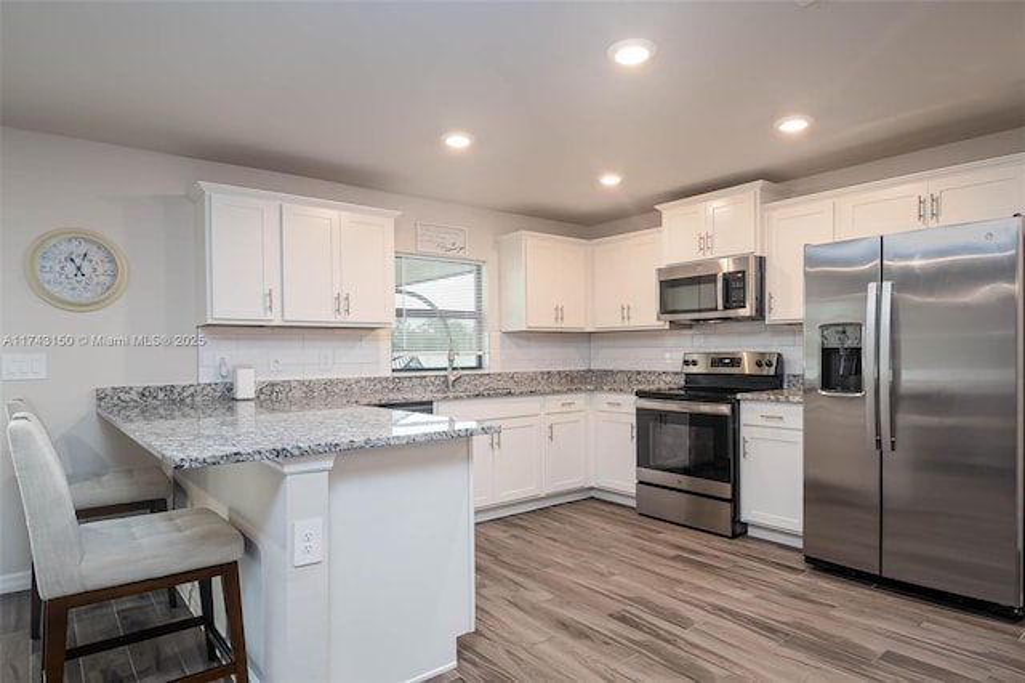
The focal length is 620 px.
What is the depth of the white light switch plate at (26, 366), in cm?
309.0
